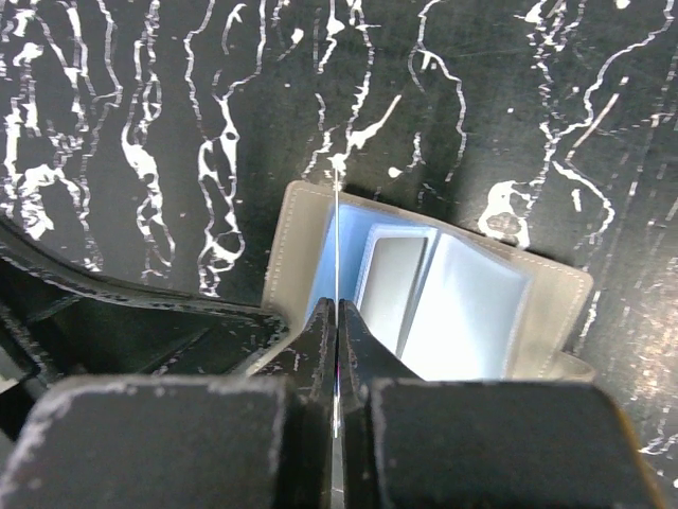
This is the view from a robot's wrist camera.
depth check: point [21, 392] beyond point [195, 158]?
nope

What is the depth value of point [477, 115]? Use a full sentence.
From the viewpoint of this photo, point [477, 115] is 20.7 cm away.

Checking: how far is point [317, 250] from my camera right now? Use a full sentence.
The camera sees point [317, 250] at a depth of 23.6 cm.

